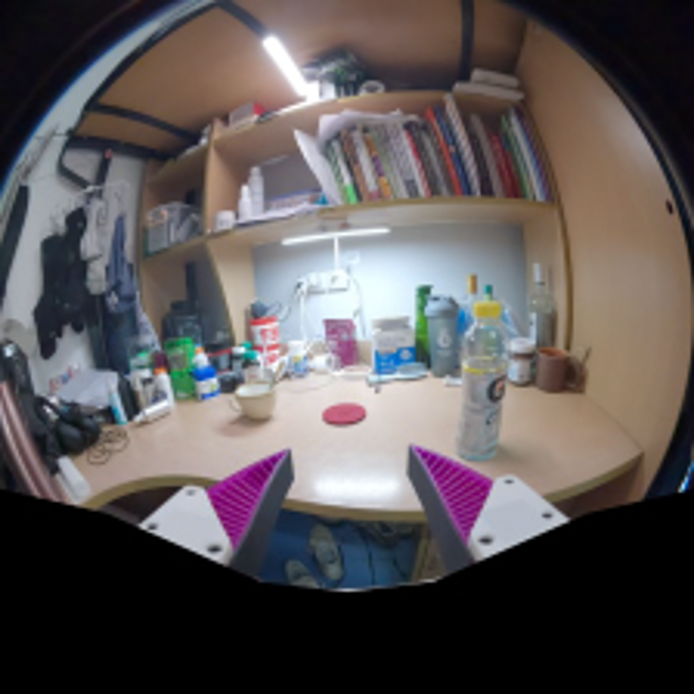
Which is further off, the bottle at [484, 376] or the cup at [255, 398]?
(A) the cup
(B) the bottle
(A)
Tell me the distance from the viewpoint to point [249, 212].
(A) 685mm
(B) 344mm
(A)
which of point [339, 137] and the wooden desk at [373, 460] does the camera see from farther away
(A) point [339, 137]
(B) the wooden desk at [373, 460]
(A)
